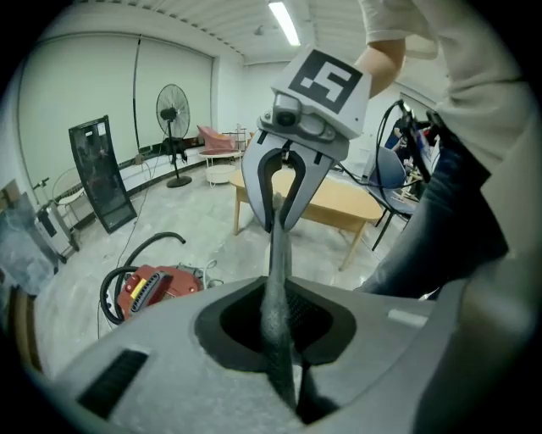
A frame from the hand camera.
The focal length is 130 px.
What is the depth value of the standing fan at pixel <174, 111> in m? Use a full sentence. The standing fan at pixel <174, 111> is at a depth of 1.22 meters.
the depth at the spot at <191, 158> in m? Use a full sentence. Along the camera's viewing axis, the spot at <191, 158> is 2.31 meters out.
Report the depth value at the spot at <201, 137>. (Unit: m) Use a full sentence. From the lens, the spot at <201, 137> is about 2.63 meters away.
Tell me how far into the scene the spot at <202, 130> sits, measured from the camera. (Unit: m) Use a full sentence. The spot at <202, 130> appears at a camera distance of 2.08 meters.
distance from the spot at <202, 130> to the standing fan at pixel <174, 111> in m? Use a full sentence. Taking depth into account, the spot at <202, 130> and the standing fan at pixel <174, 111> are 0.89 meters apart.
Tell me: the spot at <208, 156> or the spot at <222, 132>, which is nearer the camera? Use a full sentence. Comparing the spot at <208, 156> with the spot at <222, 132>, the nearer to the camera is the spot at <208, 156>.
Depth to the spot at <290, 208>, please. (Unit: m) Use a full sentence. Relative to the camera, the spot at <290, 208> sits at a depth of 0.14 meters.
